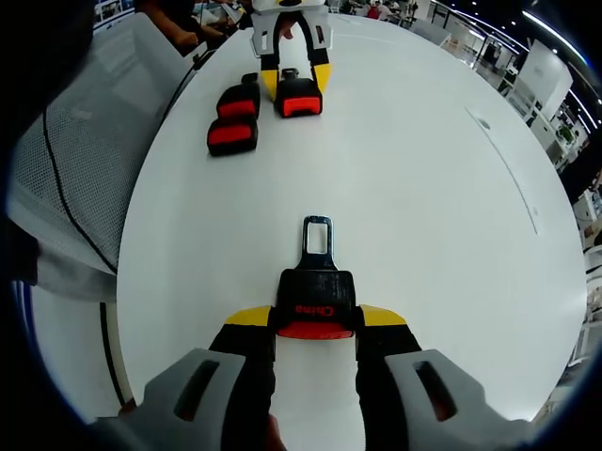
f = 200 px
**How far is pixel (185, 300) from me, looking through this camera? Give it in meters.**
The camera is 0.132 m from pixel (185, 300).

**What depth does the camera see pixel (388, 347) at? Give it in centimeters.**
Around 6.6 cm.

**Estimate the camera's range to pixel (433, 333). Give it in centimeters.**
I'd estimate 12.8 cm.

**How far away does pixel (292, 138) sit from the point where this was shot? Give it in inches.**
Roughly 8.1 in from the viewpoint.

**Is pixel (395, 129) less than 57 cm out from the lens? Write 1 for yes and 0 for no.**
1

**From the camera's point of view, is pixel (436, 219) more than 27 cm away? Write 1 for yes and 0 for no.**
0

